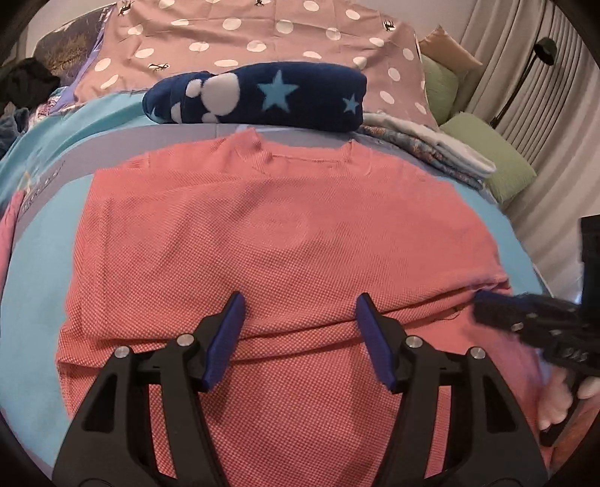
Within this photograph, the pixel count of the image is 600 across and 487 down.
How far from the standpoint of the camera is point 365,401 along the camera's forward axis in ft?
0.298

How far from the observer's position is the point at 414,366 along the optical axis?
0.063 m

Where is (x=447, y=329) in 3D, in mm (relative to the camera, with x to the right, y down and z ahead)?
(102, 64, 128)

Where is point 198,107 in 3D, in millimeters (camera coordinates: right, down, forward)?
(-145, -185, 266)

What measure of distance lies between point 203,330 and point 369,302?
7.8cm

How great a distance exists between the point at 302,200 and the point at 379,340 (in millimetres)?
117

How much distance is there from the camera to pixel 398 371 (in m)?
0.064

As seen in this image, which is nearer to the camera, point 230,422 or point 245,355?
point 230,422

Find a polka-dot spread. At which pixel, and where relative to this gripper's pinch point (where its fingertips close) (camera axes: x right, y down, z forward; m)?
(232, 45), offset (-0.228, -0.678, 0.412)

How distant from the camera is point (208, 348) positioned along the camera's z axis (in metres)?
0.072

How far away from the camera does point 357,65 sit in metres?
0.684

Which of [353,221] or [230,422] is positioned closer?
[230,422]

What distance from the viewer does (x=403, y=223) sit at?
0.186 m

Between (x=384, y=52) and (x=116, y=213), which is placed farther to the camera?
(x=384, y=52)

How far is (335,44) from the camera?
0.662m

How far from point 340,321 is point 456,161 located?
1.123 ft

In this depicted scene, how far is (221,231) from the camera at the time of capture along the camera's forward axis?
135 millimetres

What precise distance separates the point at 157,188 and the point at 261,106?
190 mm
